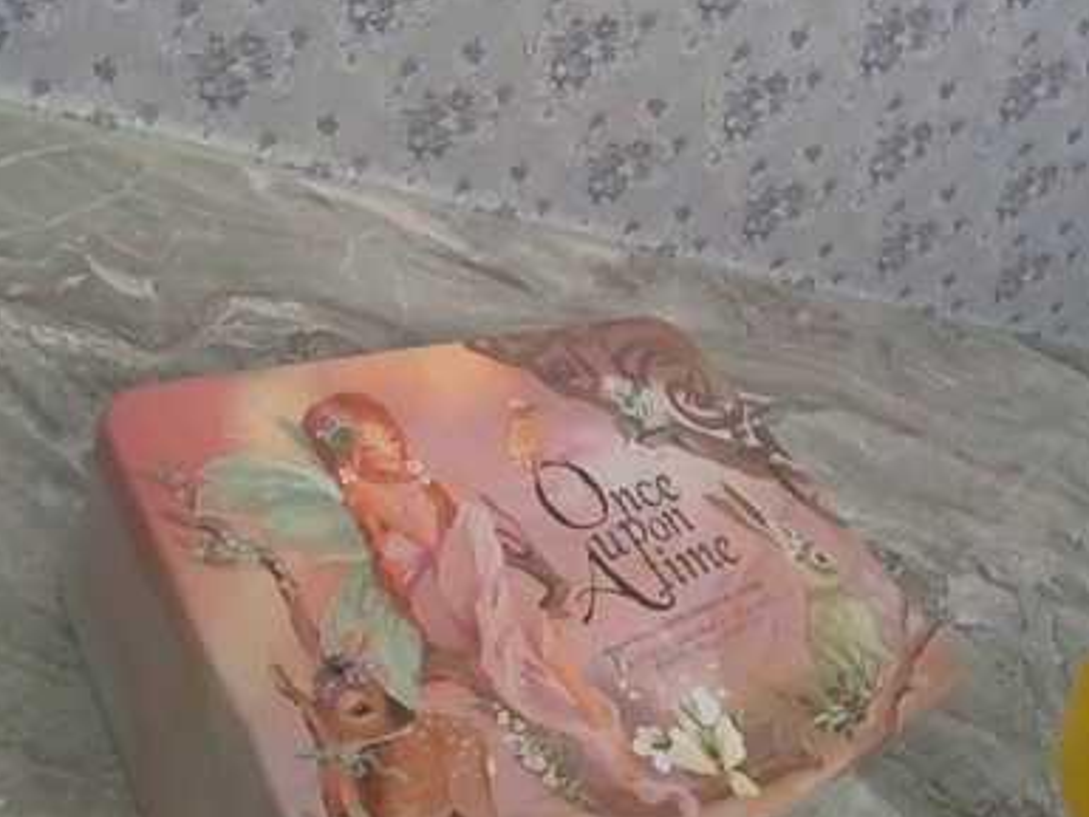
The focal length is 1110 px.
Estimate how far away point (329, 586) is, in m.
0.29
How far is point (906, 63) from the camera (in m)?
0.65
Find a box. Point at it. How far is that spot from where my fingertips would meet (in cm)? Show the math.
Where the fingertips would meet: at (504, 721), depth: about 9.3 cm
Box: at (470, 634), depth: about 30.0 cm
Forward = object depth - fingertip depth = 30.0 - 9.3 = 20.7 cm
Right of the fingertips: about -0.6 cm
Down from the fingertips: about 5.4 cm
Straight-line distance = sqrt(forward^2 + right^2 + down^2) = sqrt(20.7^2 + (-0.6)^2 + 5.4^2) = 21.4 cm
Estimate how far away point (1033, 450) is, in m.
0.69
